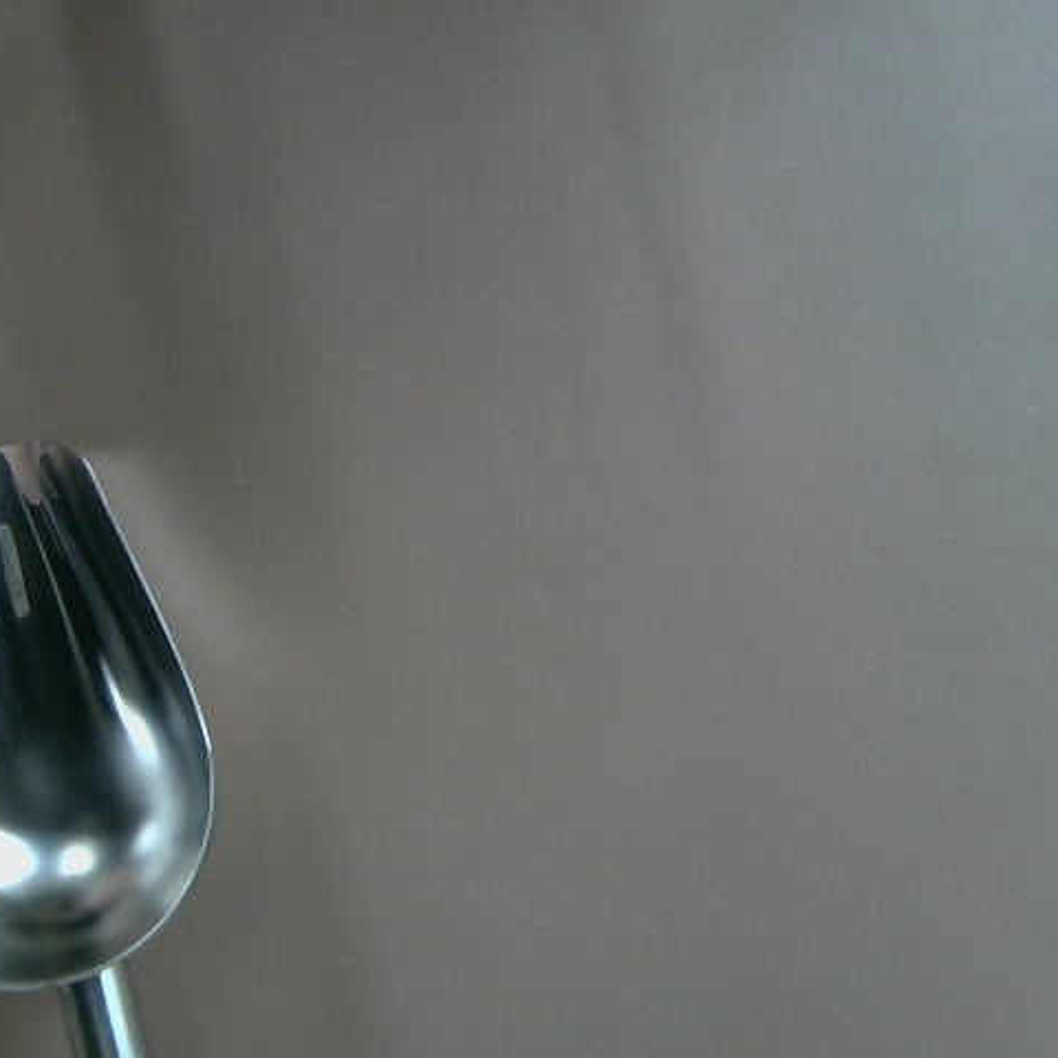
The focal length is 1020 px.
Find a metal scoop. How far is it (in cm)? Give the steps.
Pixel: (36, 776)
Edges: (29, 444), (36, 986)
Apparent span = √((36 − 29)² + (986 − 444)²) = 542 px
Physical span ≈ 14.9 cm
Depth = focal length × physical span / apparent span = 1020 × 14.9 / 542 = 28.0 cm
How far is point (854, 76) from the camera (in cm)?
29.9
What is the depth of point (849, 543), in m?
0.305
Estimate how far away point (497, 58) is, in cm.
29.9
